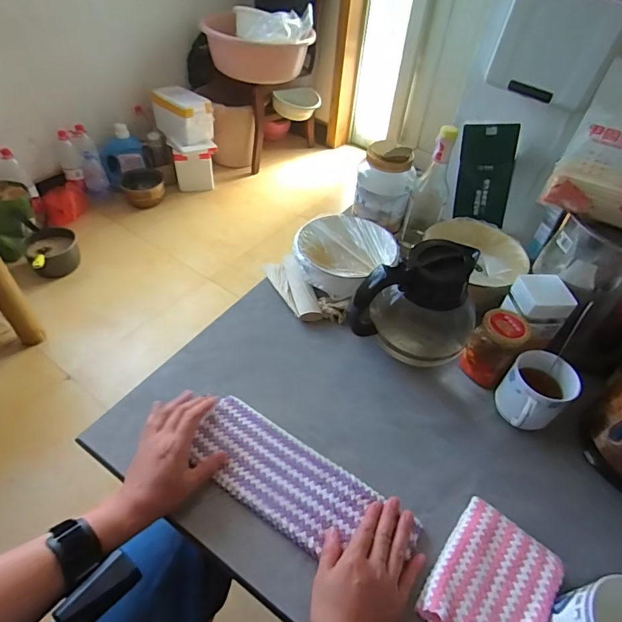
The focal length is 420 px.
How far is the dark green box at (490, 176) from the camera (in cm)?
82.0
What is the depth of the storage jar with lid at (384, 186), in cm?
79.6
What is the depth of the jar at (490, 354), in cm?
61.9
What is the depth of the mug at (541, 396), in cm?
56.8
